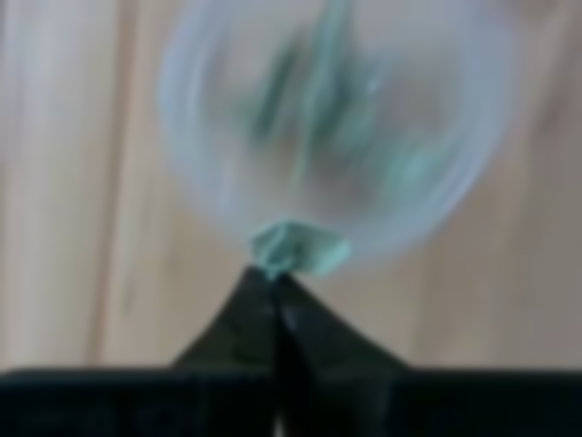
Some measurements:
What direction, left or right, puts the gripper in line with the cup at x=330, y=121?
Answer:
right
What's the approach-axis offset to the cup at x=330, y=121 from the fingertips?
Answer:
approx. 8.2 cm
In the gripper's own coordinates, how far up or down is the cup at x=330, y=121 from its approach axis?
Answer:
up 3.7 cm
